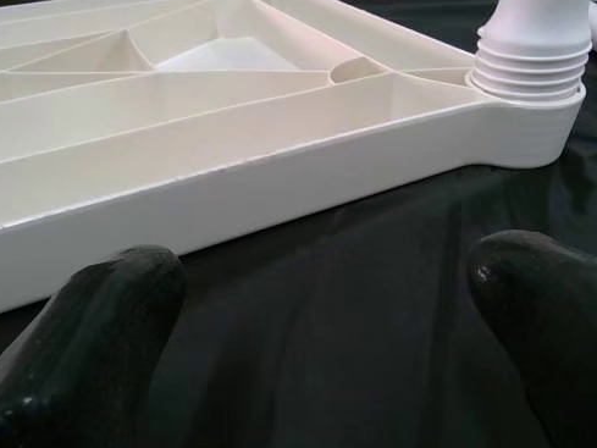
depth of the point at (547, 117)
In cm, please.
Roughly 21.6 centimetres.
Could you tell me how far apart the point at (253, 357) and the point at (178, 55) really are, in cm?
Approximately 30.1 centimetres.
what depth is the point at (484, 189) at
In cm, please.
It's roughly 22.2 centimetres from the lens.
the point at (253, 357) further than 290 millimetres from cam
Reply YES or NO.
NO.
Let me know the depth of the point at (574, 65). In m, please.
0.211 metres.
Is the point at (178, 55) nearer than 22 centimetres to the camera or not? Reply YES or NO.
NO.
